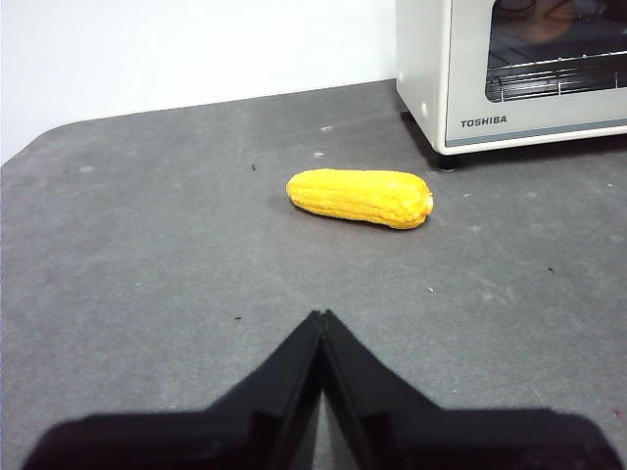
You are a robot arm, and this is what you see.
Measure the width of the yellow ridged vegetable from the image.
roughly 0.042 m
